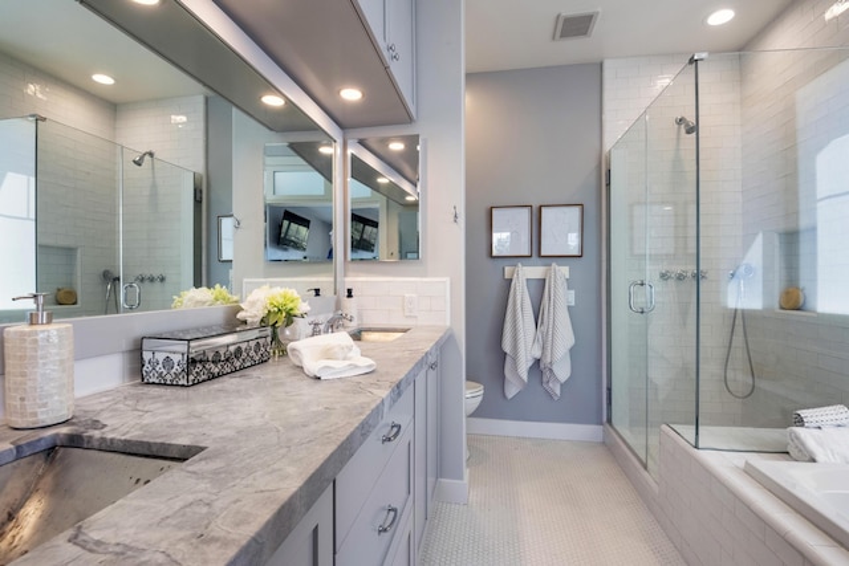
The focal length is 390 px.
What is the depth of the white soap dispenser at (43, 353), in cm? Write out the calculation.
Opposite edges: (37, 292), (40, 428)
True size ~ 22.4 cm
Apparent size = sqrt((40 - 37)**2 + (428 - 292)**2) = 136 px
Distance from the camera = focal length * true size / apparent size = 390 * 22.4 / 136 = 64.2 cm
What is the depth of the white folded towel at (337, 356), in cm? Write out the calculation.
Opposite edges: (287, 346), (376, 366)
True size ~ 25.0 cm
Apparent size = sqrt((376 - 287)**2 + (366 - 346)**2) = 91 px
Distance from the camera = focal length * true size / apparent size = 390 * 25.0 / 91 = 107.1 cm
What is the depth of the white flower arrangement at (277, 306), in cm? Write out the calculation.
Opposite edges: (240, 303), (309, 310)
True size ~ 22.3 cm
Apparent size = sqrt((309 - 240)**2 + (310 - 303)**2) = 69 px
Distance from the camera = focal length * true size / apparent size = 390 * 22.3 / 69 = 126.0 cm
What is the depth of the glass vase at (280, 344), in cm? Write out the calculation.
Opposite edges: (276, 324), (277, 359)
True size ~ 11.9 cm
Apparent size = sqrt((277 - 276)**2 + (359 - 324)**2) = 35 px
Distance from the camera = focal length * true size / apparent size = 390 * 11.9 / 35 = 132.6 cm
